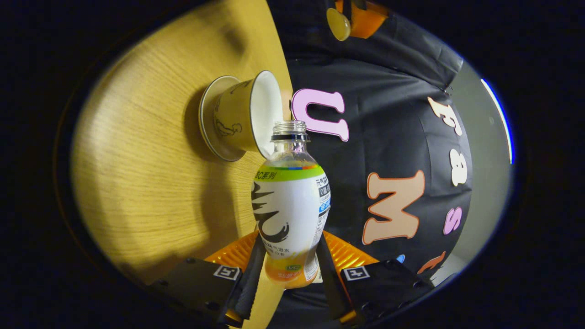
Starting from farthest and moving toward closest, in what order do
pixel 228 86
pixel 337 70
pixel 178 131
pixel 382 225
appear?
pixel 337 70
pixel 382 225
pixel 228 86
pixel 178 131

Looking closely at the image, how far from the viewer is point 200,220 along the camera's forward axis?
0.091 metres

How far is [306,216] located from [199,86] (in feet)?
0.439

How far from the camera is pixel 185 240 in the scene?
0.070m

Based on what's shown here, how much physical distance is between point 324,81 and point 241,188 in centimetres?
82.3

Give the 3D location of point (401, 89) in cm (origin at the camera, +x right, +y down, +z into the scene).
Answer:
(66.8, -55.3, 59.2)

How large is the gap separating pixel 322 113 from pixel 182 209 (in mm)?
732

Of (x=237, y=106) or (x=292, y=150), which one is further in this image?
(x=292, y=150)

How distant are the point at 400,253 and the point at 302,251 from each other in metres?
0.805

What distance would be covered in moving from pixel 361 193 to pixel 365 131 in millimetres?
332

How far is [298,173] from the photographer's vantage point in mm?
90

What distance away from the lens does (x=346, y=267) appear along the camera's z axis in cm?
7.1

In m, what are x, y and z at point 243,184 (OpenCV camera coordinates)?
(-0.062, 0.023, 0.173)

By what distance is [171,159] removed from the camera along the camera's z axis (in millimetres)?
67

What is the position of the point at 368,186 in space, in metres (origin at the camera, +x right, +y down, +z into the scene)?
(0.325, 0.092, 0.575)

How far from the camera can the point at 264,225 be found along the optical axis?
0.308 feet

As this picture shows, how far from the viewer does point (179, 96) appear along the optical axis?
0.063 metres

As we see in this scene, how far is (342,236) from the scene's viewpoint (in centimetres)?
57.4

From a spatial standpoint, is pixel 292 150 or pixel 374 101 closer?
pixel 292 150

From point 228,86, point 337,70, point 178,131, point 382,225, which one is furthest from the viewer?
point 337,70

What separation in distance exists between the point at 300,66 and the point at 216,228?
1.005m

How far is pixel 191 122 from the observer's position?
3.16 inches

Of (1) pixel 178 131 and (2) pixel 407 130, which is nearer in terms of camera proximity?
(1) pixel 178 131
